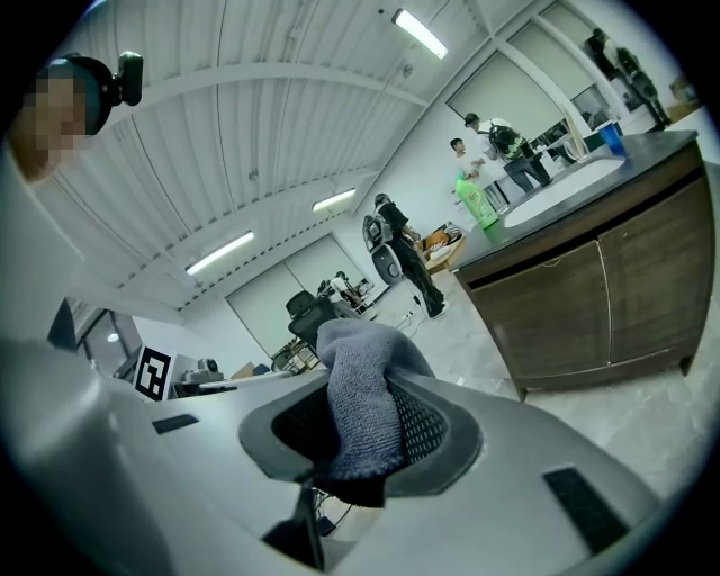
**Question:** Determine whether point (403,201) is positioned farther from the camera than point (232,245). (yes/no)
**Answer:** yes

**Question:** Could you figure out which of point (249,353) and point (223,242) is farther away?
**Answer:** point (249,353)

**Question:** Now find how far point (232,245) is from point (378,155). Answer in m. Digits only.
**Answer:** 3.61

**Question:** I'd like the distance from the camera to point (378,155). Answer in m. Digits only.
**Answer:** 3.38

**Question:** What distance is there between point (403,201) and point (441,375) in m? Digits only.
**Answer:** 4.06

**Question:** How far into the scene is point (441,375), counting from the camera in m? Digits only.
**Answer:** 1.07

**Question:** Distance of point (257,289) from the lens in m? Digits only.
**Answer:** 3.81

